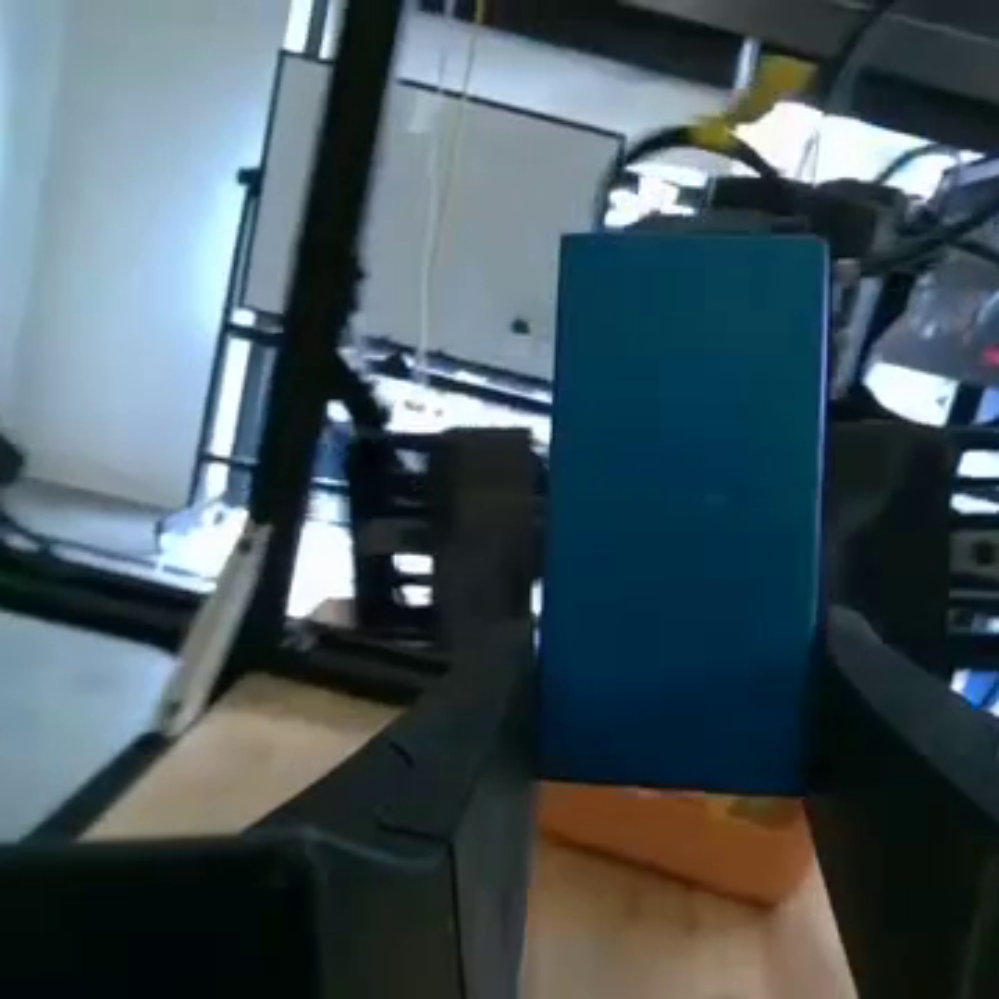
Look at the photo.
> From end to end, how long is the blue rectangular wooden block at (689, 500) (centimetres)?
5.8
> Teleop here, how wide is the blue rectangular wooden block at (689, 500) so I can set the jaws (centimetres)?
2.8
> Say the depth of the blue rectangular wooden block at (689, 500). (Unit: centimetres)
9.4
